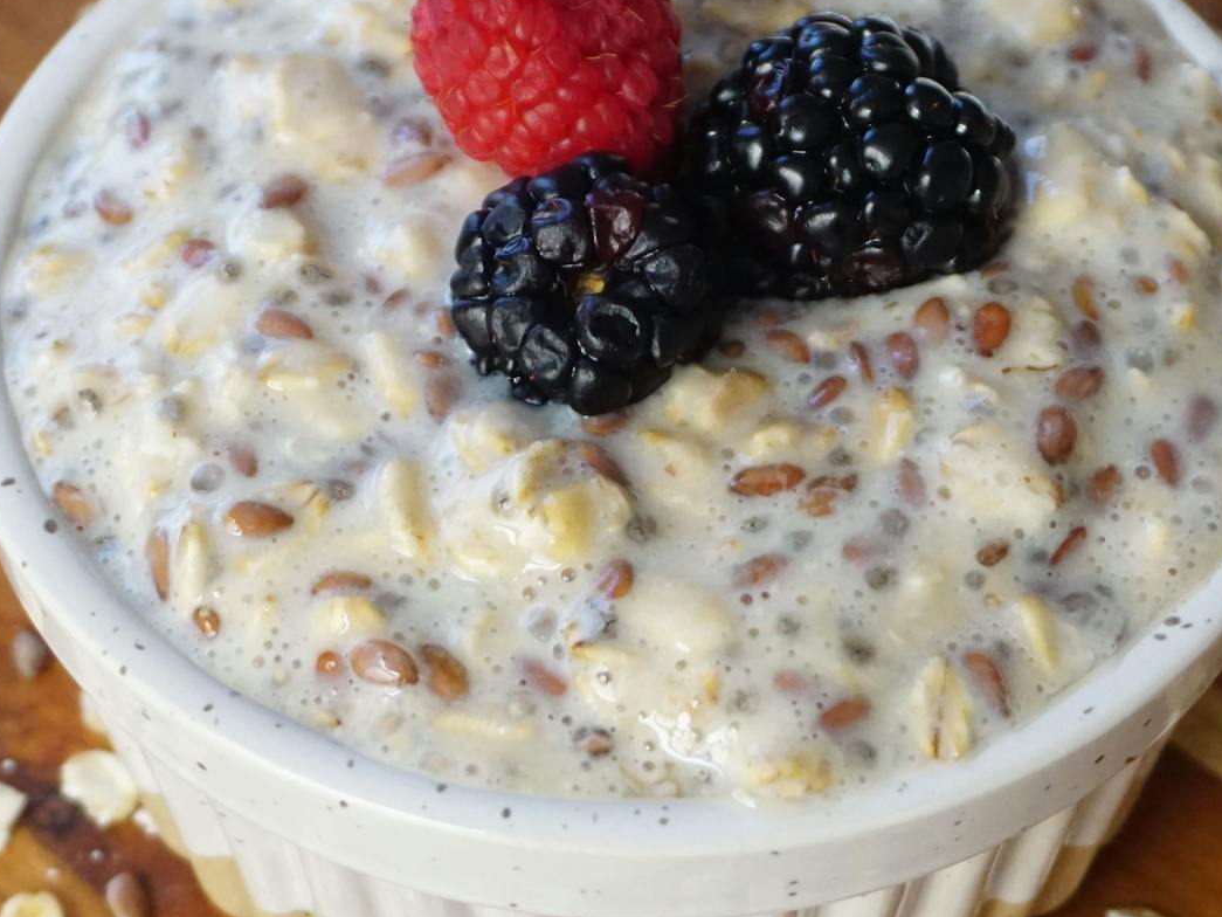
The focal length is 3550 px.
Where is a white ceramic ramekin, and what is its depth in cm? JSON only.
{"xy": [651, 867], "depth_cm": 23.7}
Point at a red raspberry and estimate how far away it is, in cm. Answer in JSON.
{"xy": [553, 41], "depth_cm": 24.7}
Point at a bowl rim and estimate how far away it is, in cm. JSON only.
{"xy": [629, 818], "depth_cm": 23.6}
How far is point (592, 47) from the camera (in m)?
0.25
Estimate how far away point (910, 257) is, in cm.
25.0
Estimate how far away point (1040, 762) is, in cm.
23.9
